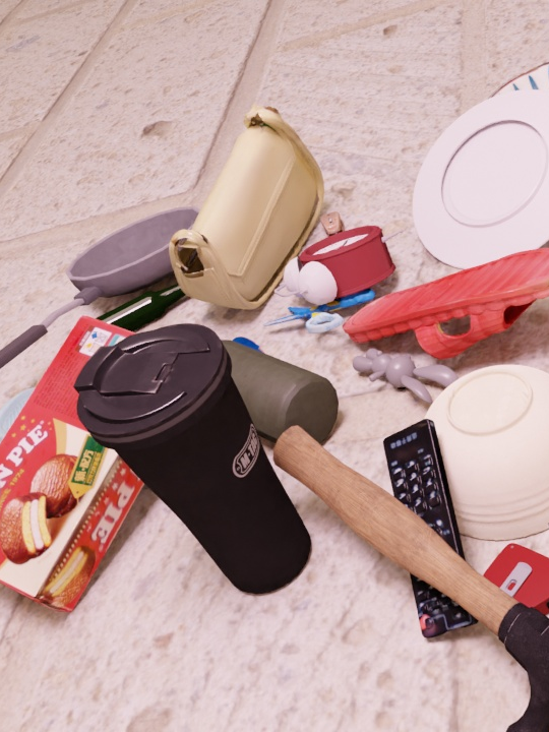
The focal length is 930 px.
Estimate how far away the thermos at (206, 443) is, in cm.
68.2
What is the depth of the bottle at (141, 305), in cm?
107.0
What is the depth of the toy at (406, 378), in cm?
84.7
